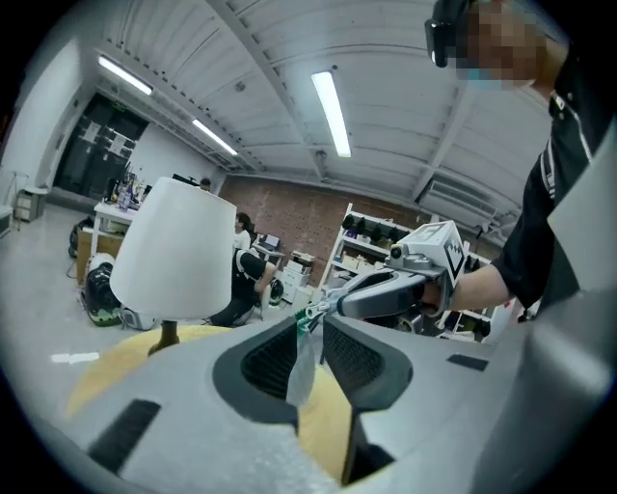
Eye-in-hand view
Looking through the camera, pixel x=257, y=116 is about 203.4 centimetres away.
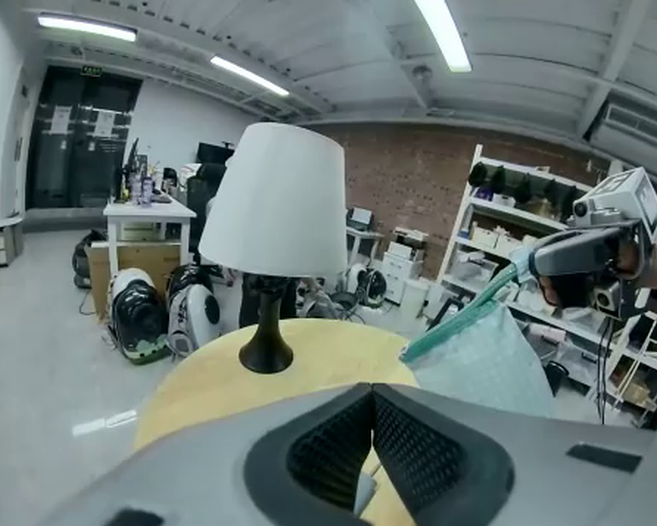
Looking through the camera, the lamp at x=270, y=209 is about 23.9 centimetres away.
